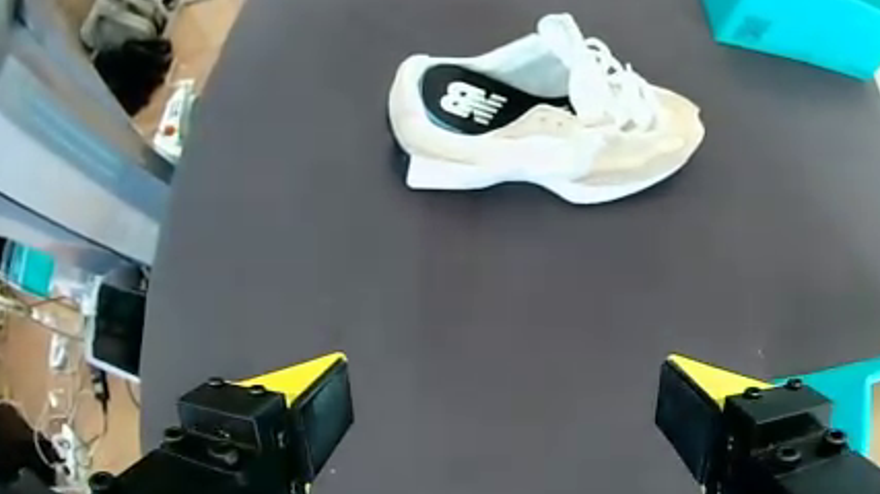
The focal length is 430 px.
Of the two, the teal shoebox and the insole, which one is farther back?
teal shoebox
How far off is the insole at [466, 101] from the teal shoebox at [841, 23] in centimeters? Digits only.
49.0
How long is it, the shoe at [545, 110] in centimeters? Digits only.
22.3
